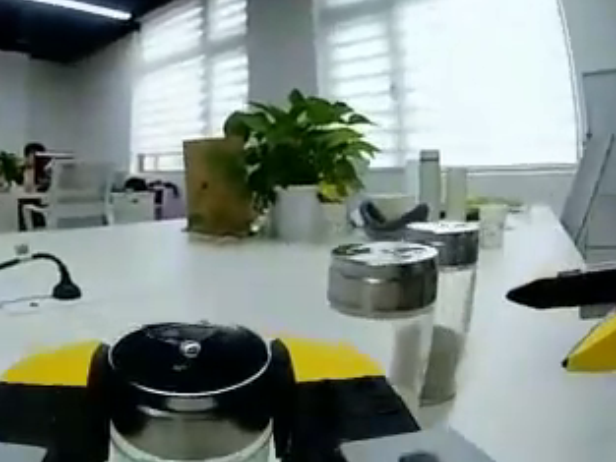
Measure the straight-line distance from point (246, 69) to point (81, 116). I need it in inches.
~107.0 in
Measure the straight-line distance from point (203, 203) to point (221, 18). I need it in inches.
~109.6 in
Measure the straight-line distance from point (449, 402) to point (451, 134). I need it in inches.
~88.1 in
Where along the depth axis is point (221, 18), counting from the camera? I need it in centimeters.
Close to 314.3 cm.
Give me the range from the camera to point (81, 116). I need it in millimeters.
It's 4439 mm away.
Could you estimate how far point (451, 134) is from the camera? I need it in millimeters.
2277 mm or so.
